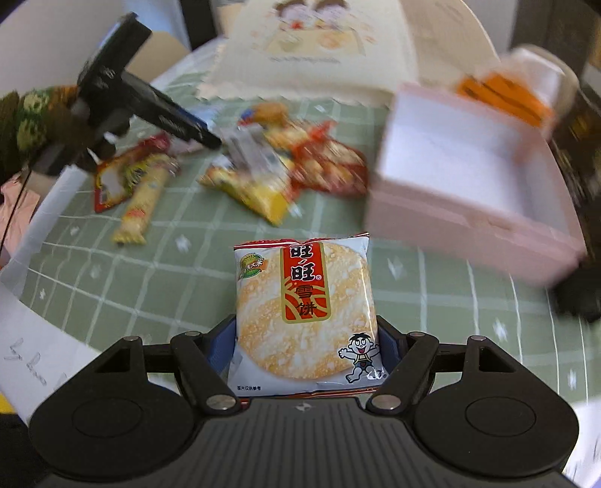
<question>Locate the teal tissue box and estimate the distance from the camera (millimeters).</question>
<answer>not visible</answer>
<question>Who's closer to the camera, the point at [130, 171] or the pink box seen at [468, 221]?</question>
<answer>the pink box seen at [468, 221]</answer>
